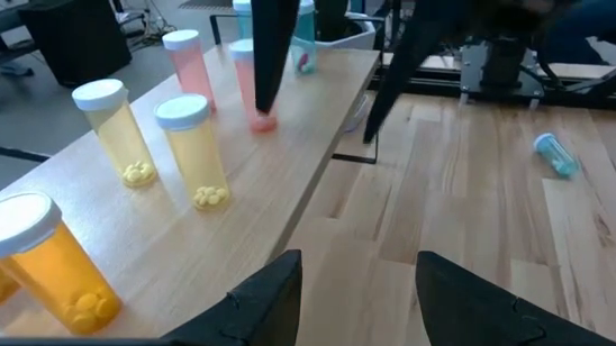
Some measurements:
If the image were rotated by four quarter turns, would the pink bottle at 181,41 sit on the right or left?
left
Starting from the centre of the picture, which direction leads away from the yellow medicine bottle at 21,236, left or right?
right
Turn the image a quarter turn counterclockwise. Which of the yellow medicine bottle at 21,236 or the pink bottle at 181,41 would then be further right?
the yellow medicine bottle
